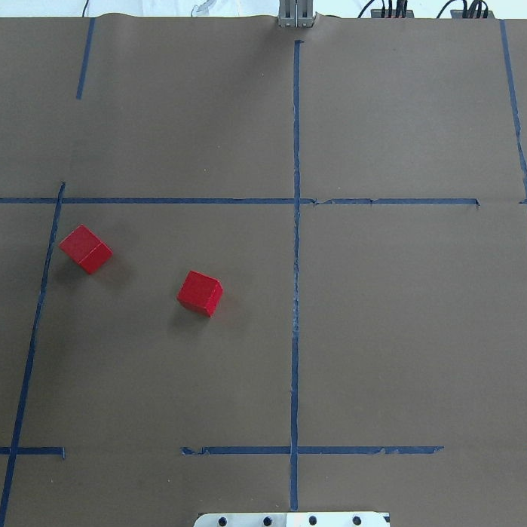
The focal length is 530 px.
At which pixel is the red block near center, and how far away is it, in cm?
(200, 292), 78.8 cm
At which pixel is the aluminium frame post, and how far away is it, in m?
(295, 10), 0.989 m
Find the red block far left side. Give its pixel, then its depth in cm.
(91, 253), 80.7 cm
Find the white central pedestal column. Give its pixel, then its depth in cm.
(228, 523), 71.1 cm
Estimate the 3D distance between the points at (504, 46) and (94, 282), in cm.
87.0
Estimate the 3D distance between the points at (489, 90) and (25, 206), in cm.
85.3
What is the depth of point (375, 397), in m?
0.786
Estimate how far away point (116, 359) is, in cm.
79.9
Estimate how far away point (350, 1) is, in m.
1.197
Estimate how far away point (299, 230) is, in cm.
88.3
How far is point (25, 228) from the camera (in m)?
0.884
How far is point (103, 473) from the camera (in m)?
0.741
